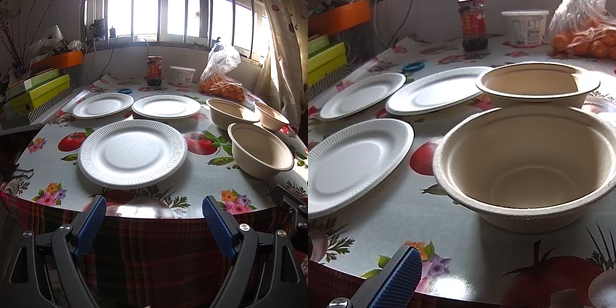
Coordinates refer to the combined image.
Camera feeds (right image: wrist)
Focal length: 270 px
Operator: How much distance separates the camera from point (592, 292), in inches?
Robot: Somewhere near 4.6 in.
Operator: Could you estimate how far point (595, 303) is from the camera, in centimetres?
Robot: Point (595, 303) sits about 11.0 cm away.
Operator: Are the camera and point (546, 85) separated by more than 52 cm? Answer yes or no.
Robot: No
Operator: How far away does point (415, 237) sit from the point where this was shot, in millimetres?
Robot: It's 186 mm away.
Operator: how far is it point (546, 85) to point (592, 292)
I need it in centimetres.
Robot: Looks like 25.3 cm.
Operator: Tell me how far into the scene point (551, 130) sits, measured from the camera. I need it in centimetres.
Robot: Its depth is about 21.3 cm.
